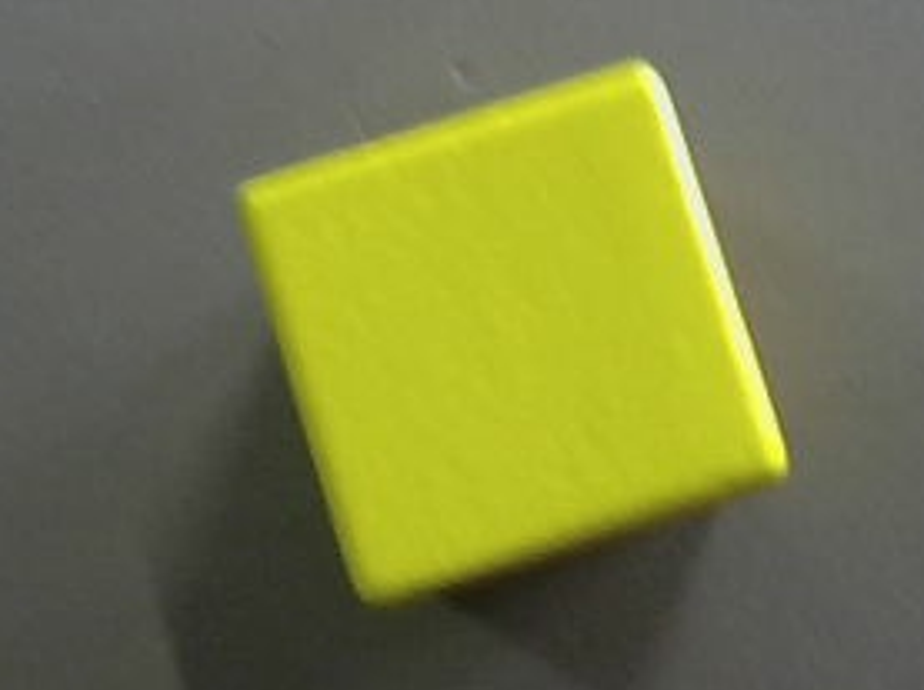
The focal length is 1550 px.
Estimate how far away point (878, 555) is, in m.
0.22
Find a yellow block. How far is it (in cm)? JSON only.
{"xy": [498, 295], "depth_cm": 16.9}
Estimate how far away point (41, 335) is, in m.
0.22
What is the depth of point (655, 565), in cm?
21.7
